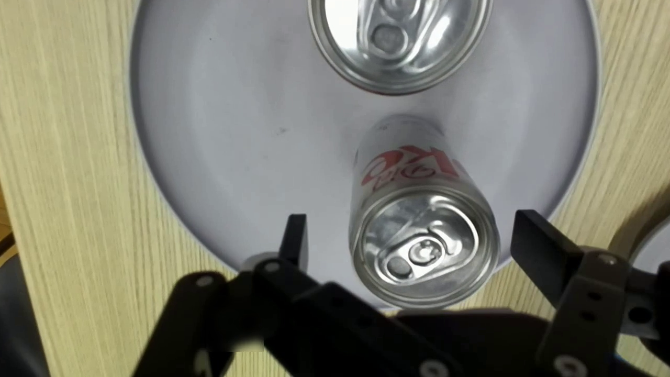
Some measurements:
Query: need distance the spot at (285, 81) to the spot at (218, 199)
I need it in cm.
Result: They're about 9.1 centimeters apart.
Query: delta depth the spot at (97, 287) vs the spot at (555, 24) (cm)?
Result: Close to 10.7 centimeters.
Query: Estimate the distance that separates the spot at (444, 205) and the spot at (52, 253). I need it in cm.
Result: About 30.9 centimeters apart.
